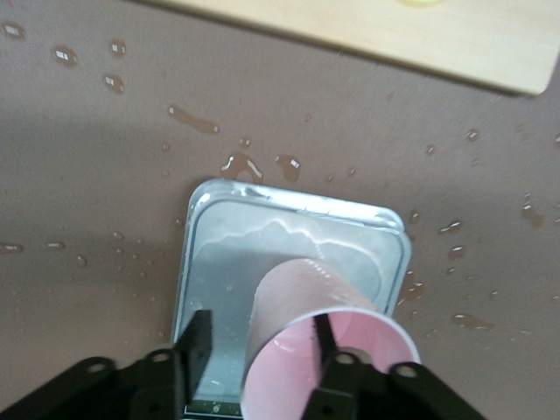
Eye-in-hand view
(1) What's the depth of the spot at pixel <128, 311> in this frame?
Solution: 25.1 cm
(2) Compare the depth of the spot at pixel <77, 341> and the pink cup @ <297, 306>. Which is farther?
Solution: the spot at pixel <77, 341>
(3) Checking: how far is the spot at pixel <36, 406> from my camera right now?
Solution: 9.0 cm
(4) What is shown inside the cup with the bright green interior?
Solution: The interior of the cup is pink rather than bright green, and one of the gripper's fingers reaches into its opening.
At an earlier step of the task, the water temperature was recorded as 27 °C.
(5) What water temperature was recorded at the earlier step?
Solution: The recorded water temperature was 27 °C.
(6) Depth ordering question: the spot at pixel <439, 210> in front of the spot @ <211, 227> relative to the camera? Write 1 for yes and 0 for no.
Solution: 0
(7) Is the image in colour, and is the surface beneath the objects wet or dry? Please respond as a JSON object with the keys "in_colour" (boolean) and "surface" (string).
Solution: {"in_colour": true, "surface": "wet"}
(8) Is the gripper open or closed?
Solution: The gripper is open, with its two black fingers held apart.
